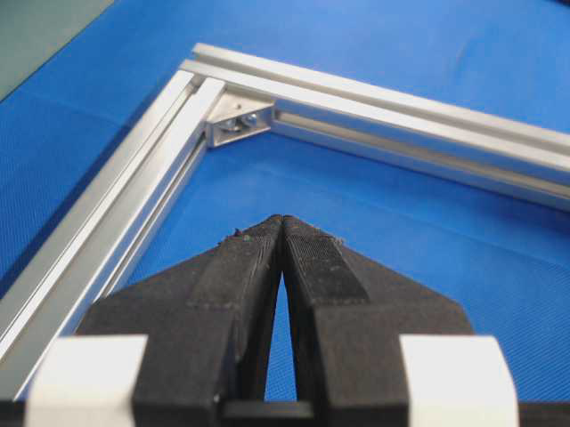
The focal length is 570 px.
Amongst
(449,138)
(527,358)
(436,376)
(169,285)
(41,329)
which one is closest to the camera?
(436,376)

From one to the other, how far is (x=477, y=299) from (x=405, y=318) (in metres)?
0.21

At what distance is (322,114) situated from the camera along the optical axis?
0.30 m

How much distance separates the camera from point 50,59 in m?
0.36

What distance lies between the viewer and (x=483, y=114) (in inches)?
12.03

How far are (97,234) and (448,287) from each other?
0.524 feet

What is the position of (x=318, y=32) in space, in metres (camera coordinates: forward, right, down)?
(0.396, 0.030, -0.124)

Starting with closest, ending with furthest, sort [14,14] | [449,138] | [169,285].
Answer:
1. [169,285]
2. [449,138]
3. [14,14]

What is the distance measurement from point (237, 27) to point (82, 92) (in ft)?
0.39

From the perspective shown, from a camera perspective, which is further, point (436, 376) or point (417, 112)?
point (417, 112)

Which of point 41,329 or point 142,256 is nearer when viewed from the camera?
point 41,329

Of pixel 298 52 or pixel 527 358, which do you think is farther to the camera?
pixel 298 52

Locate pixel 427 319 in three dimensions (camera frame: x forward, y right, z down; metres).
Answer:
(0.071, 0.019, 0.014)

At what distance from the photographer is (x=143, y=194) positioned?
24.8 centimetres

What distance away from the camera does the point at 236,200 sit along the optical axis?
289 mm

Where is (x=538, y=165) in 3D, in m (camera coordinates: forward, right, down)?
(0.289, 0.135, -0.022)

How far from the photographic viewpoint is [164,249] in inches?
10.38

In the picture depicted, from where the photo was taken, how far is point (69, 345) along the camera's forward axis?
0.221 ft

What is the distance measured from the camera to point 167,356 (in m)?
0.07

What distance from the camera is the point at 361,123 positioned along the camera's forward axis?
0.988 feet

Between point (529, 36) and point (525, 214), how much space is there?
179mm

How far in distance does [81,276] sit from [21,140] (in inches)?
4.96

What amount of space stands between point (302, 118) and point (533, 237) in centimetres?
13.6
